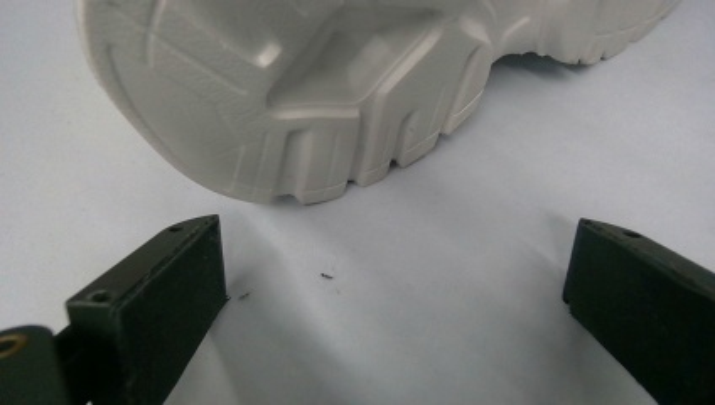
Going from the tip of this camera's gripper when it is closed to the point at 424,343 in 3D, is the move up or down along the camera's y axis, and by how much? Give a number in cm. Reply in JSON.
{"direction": "down", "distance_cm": 3.0}

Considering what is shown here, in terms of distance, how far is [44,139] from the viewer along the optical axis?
121 mm

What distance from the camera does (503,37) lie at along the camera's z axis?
10.5 centimetres

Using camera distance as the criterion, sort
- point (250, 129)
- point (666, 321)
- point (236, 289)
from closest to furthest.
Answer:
point (666, 321), point (250, 129), point (236, 289)

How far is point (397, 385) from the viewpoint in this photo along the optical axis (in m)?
0.09

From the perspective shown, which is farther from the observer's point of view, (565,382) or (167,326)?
(565,382)

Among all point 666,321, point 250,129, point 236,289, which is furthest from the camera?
point 236,289

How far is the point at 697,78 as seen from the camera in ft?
0.43

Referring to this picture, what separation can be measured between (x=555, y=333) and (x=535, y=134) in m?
0.06

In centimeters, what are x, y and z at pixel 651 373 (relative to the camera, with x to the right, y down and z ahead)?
(5.2, 3.0, 6.4)

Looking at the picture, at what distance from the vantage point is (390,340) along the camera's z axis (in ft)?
0.31

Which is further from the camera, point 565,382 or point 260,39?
point 565,382

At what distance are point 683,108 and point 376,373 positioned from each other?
0.446 feet

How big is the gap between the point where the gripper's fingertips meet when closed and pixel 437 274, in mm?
22

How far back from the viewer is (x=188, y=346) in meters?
0.07

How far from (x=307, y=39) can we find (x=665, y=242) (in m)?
0.11

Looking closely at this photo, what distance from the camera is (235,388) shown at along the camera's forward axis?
0.299ft

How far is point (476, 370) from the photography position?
0.302 feet

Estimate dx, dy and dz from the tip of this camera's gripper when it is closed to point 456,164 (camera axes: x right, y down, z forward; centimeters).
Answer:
(2.3, -1.9, 0.6)

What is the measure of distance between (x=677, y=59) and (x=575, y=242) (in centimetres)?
10.9

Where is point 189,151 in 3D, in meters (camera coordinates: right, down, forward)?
(-0.036, -0.011, 0.080)

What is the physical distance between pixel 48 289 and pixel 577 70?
7.25 inches

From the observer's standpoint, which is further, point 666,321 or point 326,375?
point 326,375

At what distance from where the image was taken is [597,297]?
75 mm

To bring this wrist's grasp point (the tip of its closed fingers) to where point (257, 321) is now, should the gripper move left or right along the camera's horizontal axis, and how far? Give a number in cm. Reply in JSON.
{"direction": "left", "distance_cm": 3.6}

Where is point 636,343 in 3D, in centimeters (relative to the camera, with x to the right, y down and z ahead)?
(5.1, 2.6, 6.7)
